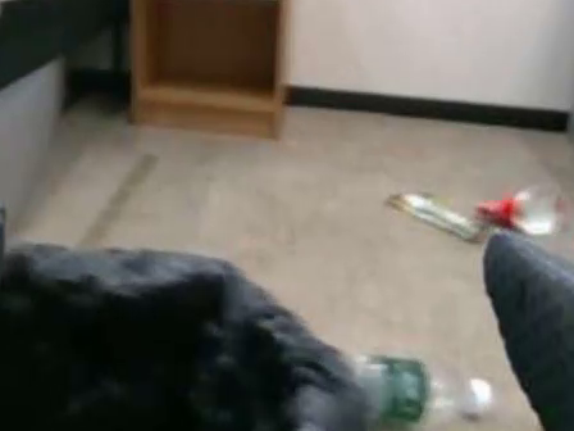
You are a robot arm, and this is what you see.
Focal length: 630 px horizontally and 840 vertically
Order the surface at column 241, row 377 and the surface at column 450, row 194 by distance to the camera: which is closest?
surface at column 241, row 377
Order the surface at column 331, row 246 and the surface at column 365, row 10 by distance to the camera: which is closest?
surface at column 331, row 246
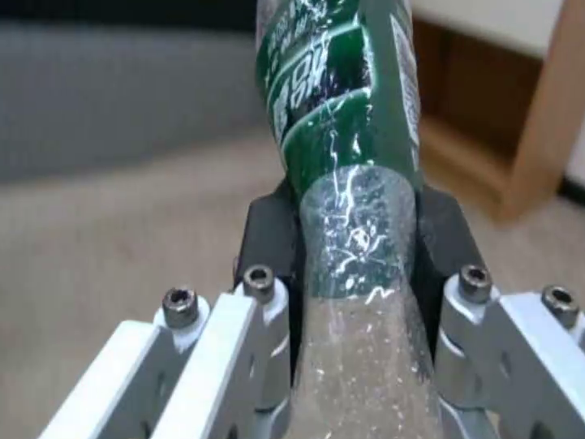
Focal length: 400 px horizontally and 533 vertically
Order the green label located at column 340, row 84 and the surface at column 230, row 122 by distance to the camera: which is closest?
green label located at column 340, row 84
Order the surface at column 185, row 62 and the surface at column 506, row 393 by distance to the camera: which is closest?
surface at column 506, row 393
